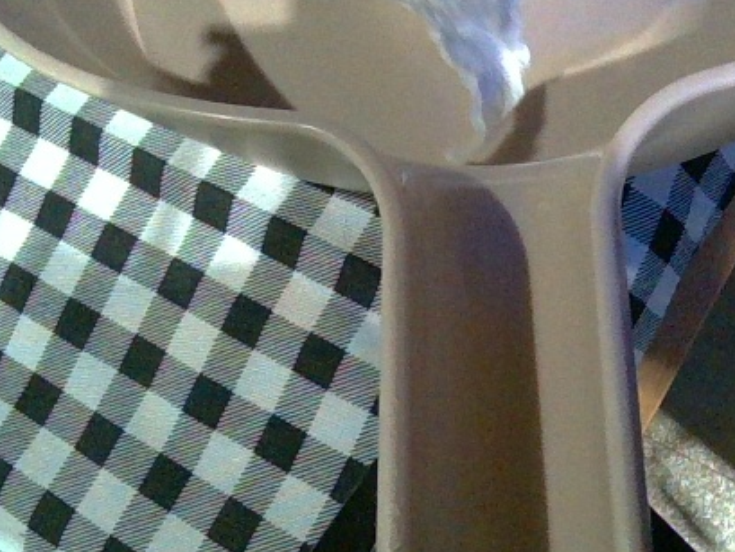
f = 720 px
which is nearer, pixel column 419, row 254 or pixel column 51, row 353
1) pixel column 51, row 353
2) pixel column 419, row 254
2
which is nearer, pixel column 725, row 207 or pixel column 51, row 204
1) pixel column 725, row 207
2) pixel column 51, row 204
1
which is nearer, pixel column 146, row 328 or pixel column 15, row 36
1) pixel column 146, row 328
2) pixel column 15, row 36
2
